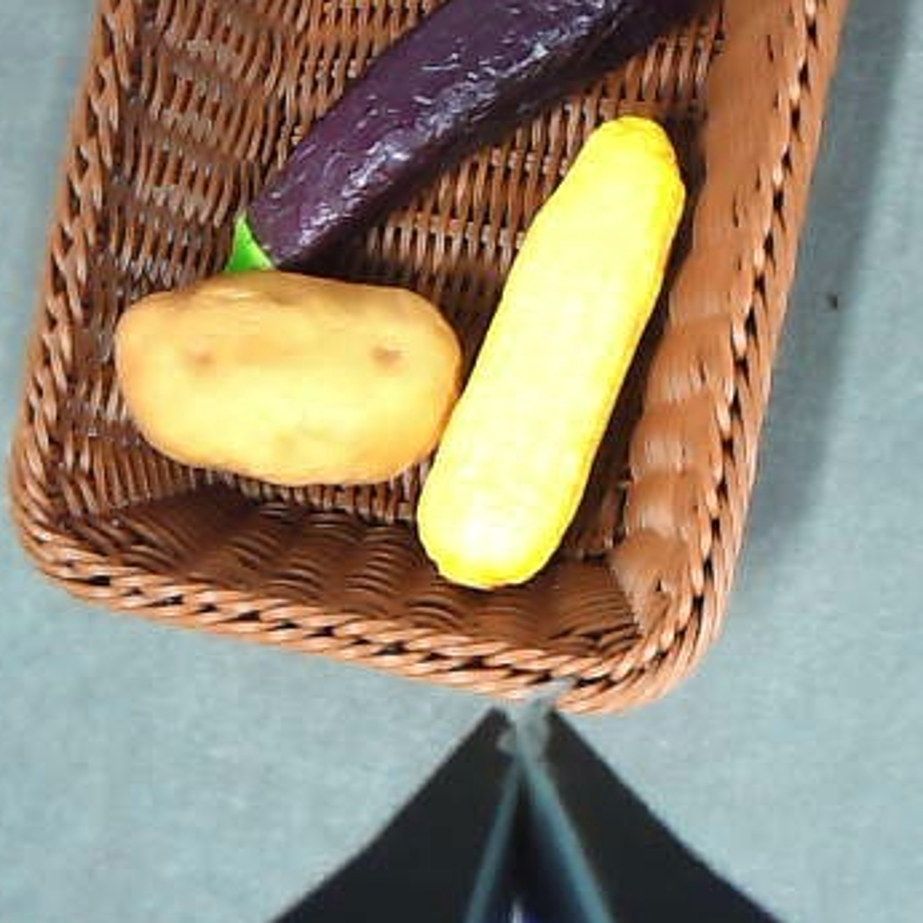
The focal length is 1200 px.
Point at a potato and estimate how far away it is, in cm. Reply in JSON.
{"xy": [290, 381], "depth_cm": 30.6}
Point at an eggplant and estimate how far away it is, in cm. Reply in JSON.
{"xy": [466, 76], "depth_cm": 32.7}
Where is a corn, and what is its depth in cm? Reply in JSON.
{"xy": [557, 351], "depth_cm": 31.5}
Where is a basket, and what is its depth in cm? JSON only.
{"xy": [440, 266], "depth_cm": 36.3}
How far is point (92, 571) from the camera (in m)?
0.317
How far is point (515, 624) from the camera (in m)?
0.316
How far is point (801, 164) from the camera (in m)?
0.302
